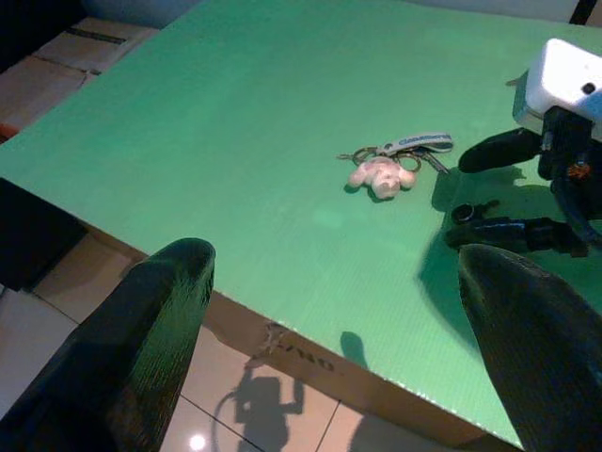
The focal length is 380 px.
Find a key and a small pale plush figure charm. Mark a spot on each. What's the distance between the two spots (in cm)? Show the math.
Key: at (423, 153), depth ≈ 34.0 cm
Small pale plush figure charm: at (381, 173), depth ≈ 30.7 cm
Difference across the image ≈ 5.0 cm
Depth difference = 34.0 − 30.7 = 3.3 cm
Distance = √(difference across the image² + depth difference²) = √(5.0² + 3.3²) = 6.0 cm
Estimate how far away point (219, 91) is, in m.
0.42
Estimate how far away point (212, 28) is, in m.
0.50
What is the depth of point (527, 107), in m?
0.20
